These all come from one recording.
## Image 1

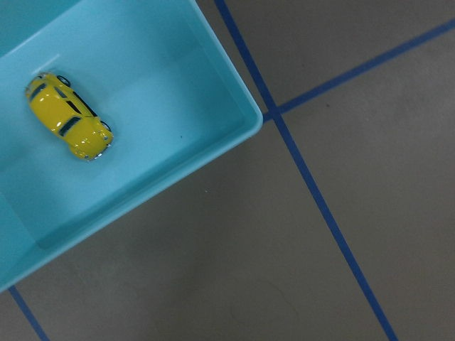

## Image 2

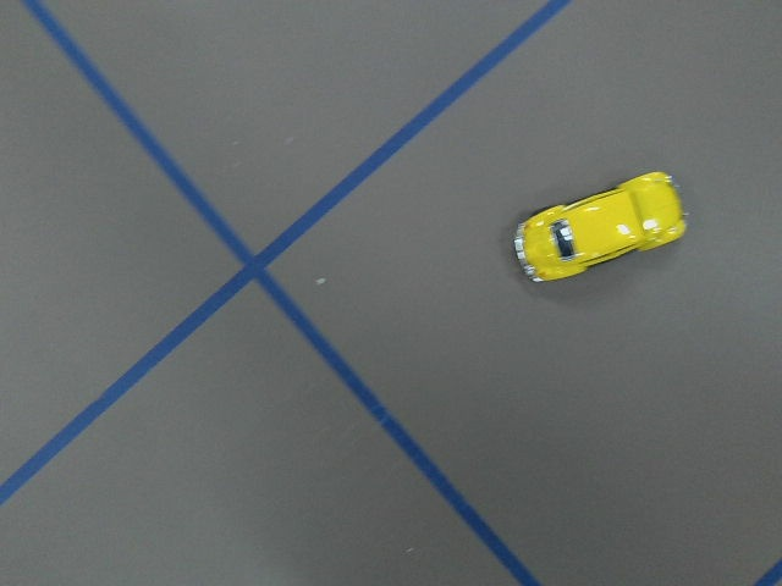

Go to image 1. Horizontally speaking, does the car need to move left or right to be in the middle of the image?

right

